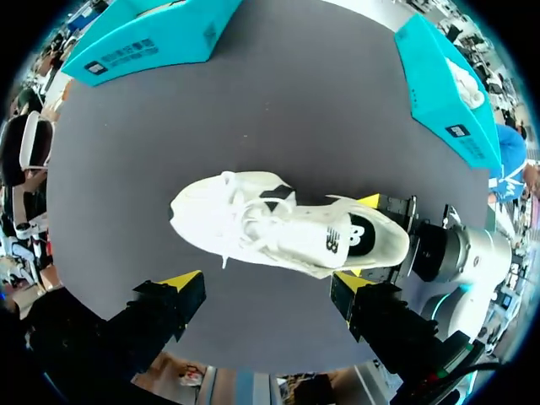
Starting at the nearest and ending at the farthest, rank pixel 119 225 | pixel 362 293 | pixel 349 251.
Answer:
pixel 362 293, pixel 349 251, pixel 119 225

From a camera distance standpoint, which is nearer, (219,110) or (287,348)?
(219,110)

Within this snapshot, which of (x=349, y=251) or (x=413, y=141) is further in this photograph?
(x=413, y=141)

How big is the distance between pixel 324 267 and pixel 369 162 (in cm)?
19.7

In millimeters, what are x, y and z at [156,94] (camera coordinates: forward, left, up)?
(223, 198, 200)

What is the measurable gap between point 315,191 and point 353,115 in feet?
0.48

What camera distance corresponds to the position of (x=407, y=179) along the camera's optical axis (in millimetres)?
258

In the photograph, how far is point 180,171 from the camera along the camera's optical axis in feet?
0.80

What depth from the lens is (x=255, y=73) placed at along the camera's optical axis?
22.8 cm

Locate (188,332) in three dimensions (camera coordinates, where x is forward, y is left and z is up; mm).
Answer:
(276, 165, -260)

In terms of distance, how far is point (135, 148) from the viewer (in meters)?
0.23

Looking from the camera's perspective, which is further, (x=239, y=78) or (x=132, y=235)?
(x=132, y=235)

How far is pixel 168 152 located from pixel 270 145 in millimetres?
159

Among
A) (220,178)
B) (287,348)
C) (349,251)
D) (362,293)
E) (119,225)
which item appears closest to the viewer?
(362,293)

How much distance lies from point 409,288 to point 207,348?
0.48m

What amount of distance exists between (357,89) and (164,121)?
0.33 metres

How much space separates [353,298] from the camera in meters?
0.07

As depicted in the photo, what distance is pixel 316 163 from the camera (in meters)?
0.25

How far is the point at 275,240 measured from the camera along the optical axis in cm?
16.5

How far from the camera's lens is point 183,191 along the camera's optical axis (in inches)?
7.89

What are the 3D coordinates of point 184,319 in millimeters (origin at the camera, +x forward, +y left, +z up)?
(72, 44, -59)

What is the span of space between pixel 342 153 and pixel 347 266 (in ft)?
0.55

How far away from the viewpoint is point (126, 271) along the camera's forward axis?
25.7cm
